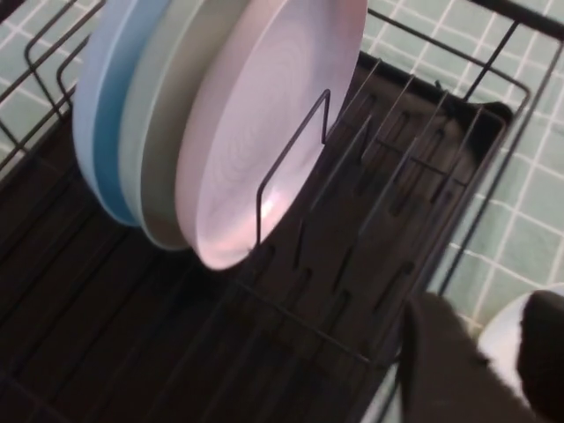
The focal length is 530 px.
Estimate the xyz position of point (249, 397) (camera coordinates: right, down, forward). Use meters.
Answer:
(-0.023, 0.123, 0.365)

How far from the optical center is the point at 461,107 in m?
0.451

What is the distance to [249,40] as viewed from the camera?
20.7 centimetres

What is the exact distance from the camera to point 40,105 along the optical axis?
47.7 centimetres

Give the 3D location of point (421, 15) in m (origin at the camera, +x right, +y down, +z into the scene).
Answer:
(0.132, -0.193, 0.517)

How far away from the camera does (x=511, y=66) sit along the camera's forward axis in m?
0.483

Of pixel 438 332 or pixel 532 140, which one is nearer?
pixel 438 332

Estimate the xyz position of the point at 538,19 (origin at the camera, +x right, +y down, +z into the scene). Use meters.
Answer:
(0.190, -0.147, 0.403)

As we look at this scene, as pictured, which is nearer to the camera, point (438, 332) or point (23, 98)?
point (438, 332)

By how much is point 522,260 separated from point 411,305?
1.109 feet

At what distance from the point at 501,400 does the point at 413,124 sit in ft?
1.314

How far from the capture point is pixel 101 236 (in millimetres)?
412

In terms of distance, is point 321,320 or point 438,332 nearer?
point 438,332

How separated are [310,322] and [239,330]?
2.04 inches

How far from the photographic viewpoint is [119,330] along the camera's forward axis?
382 millimetres

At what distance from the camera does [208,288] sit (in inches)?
15.46

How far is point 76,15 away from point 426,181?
363 mm

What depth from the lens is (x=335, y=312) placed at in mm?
391

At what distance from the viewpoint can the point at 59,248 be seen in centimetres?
41.0

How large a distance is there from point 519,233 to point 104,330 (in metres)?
0.320

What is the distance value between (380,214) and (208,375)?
0.176 m
